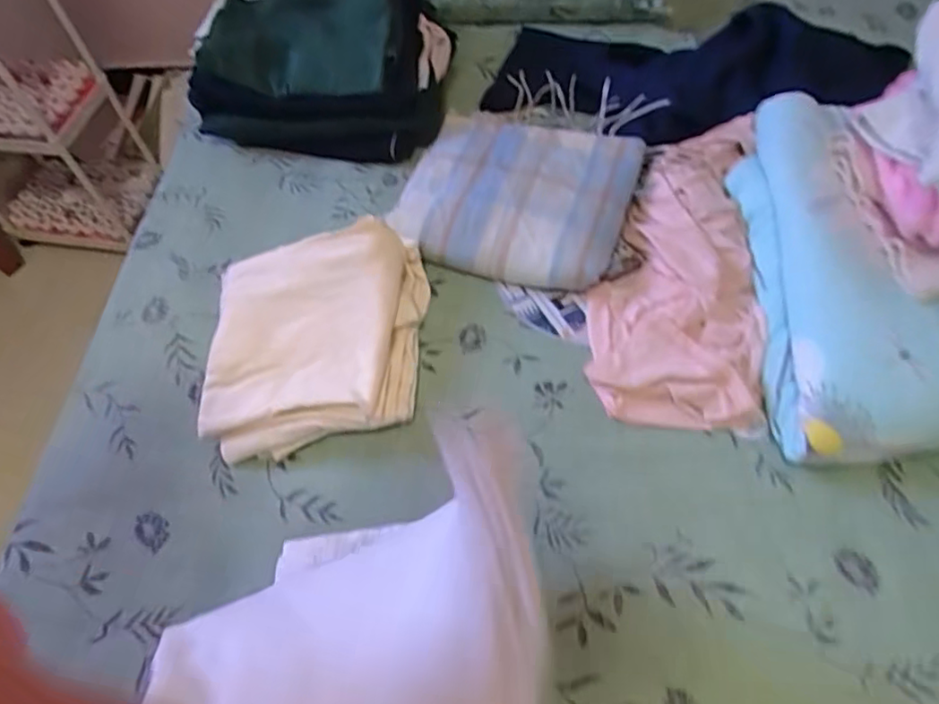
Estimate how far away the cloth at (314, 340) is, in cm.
66.3
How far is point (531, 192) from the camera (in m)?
0.777
